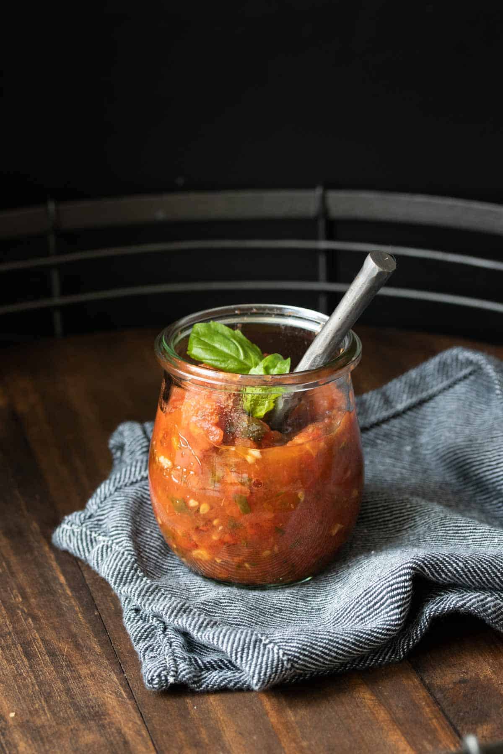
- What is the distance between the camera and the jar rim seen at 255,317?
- 50.0 cm
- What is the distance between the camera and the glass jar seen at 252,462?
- 44.8 cm
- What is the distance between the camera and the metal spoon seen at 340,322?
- 45.4 cm
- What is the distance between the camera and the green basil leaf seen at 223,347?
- 46.8 cm
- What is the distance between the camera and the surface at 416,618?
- 45.3 cm
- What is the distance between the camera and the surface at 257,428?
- 45.1 cm
